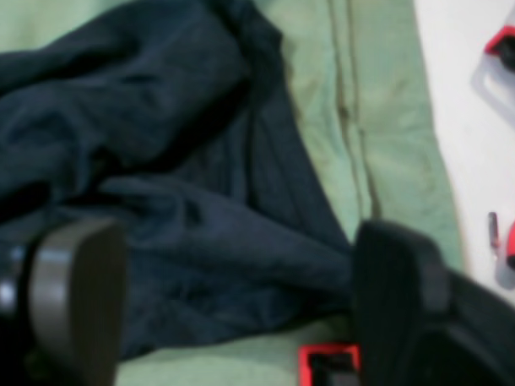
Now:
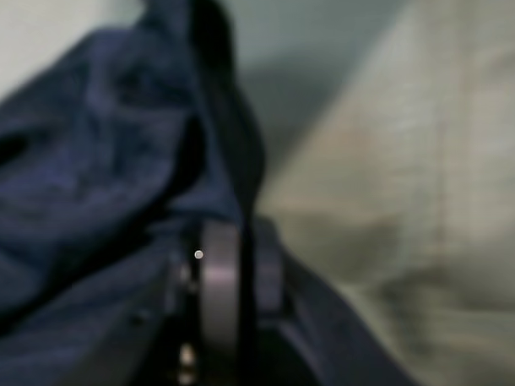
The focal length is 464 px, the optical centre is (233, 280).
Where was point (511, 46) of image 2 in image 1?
out of view
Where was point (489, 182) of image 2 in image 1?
[378, 52]
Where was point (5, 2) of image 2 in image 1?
out of view
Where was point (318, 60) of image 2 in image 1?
out of view
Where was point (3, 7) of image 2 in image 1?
out of view
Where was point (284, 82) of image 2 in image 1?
out of view
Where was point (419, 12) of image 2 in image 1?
out of view
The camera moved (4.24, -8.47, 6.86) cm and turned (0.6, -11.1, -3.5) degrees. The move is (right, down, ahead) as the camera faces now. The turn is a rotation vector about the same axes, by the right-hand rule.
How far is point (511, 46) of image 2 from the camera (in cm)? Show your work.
Match in image 1: out of view, so can't triangulate
Depth ≈ 18.1 cm
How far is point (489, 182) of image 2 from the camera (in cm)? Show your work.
Match in image 1: (378, 52)
Lens distortion: small
Corrected for the turn = (378, 52) rotated by (-0.6, 11.1, 3.5) degrees = (499, 51)
Parallax in y = 51 - 182 = -131 px
Pixels from centre = 51 - 280 = -229 px
Depth = (focal length * move down - pixels from centre * move ahead) / parallax = (464 * (-8.47) - (-229) * 6.86) / (-131) = (-3930.08 - (-1570.94)) / (-131) = -2359.14 / (-131) = 18.0 cm
